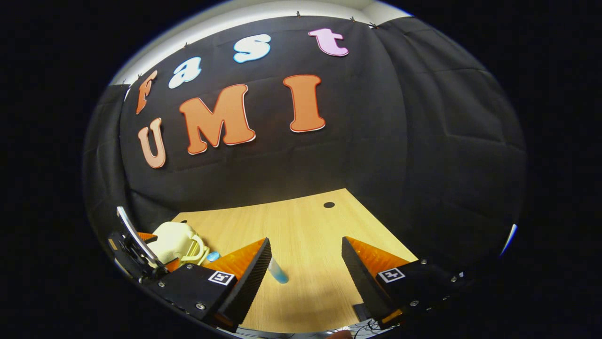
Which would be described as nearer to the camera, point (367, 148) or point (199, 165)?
point (199, 165)

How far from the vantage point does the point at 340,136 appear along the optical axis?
69.0 centimetres

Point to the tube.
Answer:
(277, 273)

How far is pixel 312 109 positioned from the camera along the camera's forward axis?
0.616 m

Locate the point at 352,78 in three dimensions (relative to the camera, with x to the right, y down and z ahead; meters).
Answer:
(0.249, -0.529, 0.571)

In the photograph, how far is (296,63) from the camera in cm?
51.0

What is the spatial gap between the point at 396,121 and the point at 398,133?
2.65 inches

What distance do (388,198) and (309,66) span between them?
0.871 meters

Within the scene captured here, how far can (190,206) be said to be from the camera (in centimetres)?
72.5

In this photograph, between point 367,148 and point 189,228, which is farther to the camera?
point 367,148

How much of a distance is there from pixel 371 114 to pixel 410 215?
63.0 cm

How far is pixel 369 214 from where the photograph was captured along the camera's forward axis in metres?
0.524

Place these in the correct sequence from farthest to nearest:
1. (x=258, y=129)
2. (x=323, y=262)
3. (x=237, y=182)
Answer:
(x=237, y=182) > (x=258, y=129) > (x=323, y=262)

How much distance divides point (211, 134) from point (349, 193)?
2.441ft

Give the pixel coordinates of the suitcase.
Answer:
[176,240]

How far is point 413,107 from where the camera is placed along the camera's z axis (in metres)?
0.464

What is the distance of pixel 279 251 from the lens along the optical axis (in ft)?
1.396

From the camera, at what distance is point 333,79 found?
0.565 meters

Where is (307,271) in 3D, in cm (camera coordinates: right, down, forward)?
(1.5, 30.0, 32.9)
